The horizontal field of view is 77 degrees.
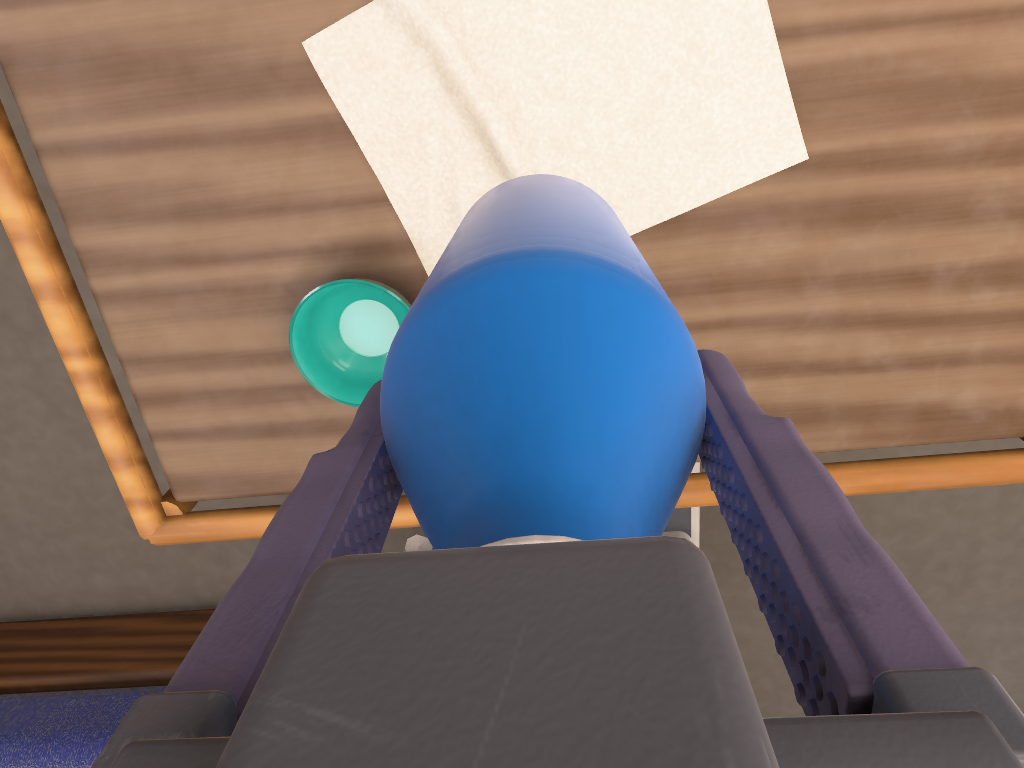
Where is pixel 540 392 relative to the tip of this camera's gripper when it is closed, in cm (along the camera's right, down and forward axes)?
(-0.5, -0.1, -6.7)

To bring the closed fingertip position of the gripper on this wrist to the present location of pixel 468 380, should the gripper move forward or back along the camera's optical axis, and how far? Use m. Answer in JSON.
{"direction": "back", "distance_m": 0.061}

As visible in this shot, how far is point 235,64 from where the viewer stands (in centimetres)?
53.7

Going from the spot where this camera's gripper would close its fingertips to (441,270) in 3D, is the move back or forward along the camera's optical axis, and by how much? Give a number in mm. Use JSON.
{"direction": "back", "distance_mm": 22}

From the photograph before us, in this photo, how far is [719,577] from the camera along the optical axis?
1631mm

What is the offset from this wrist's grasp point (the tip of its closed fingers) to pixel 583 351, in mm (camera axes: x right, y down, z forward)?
(3, -8, -60)

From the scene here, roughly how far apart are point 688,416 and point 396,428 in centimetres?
5.5

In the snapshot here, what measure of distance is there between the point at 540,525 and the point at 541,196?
0.13 m

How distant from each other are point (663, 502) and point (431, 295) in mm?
61

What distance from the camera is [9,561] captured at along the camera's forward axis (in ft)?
5.55

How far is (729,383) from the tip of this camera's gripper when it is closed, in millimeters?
47

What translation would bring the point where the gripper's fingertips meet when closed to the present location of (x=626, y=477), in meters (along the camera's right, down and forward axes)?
(0.008, 0.012, -0.072)

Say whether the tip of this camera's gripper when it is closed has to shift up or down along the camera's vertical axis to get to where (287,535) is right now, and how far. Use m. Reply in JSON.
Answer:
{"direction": "down", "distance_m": 0.023}

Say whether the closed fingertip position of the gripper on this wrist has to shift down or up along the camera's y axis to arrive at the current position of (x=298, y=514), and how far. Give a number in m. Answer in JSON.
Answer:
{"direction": "down", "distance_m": 0.021}

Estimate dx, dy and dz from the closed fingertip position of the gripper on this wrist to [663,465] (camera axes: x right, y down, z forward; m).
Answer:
(0.016, 0.011, -0.062)

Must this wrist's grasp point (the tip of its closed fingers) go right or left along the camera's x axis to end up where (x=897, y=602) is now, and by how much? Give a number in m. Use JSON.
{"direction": "right", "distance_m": 0.039}

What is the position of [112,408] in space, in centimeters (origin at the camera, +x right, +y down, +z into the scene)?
(-41.4, 2.5, 66.9)

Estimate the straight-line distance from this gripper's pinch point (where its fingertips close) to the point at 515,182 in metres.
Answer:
0.10

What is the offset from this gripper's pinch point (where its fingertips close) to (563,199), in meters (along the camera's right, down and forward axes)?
(0.006, -0.057, 0.023)

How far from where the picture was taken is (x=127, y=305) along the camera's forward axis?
2.069 feet
